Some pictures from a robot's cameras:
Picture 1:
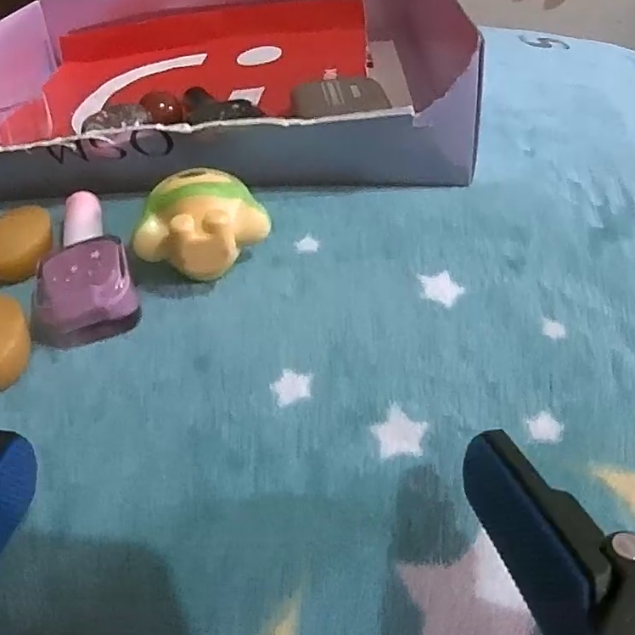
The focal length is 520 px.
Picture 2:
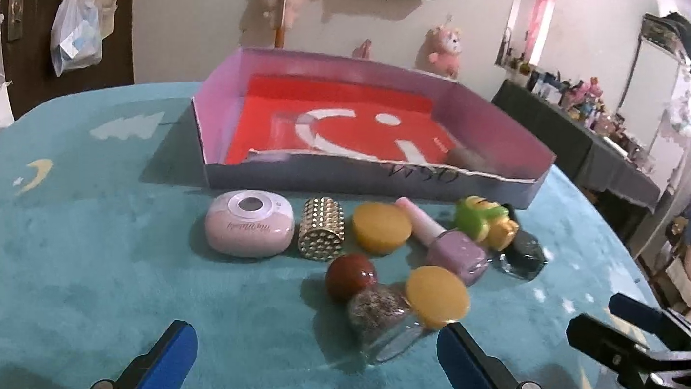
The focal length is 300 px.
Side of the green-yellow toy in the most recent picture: right.
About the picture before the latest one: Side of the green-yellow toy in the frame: left.
